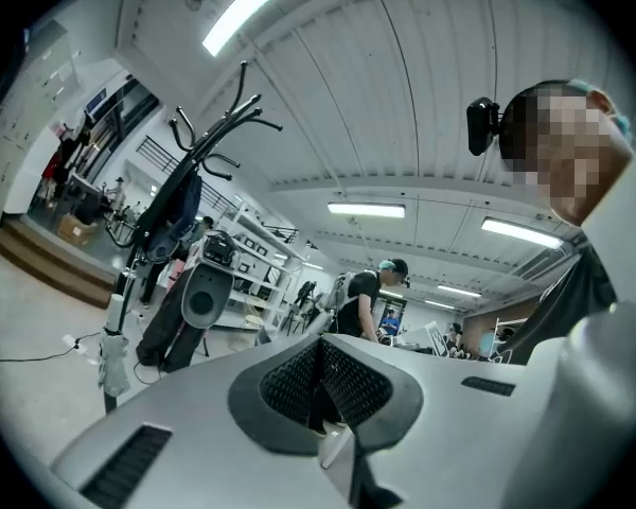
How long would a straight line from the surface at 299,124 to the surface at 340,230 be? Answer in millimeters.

It comes to 2607 millimeters.

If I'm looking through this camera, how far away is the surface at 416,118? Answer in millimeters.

Looks like 1075 millimeters.

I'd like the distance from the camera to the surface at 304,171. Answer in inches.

The surface at 304,171 sits about 96.2 inches away.

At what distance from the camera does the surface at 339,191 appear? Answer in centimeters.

240.6 centimeters from the camera.

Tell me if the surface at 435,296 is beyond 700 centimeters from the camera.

No

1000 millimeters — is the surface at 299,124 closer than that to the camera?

No

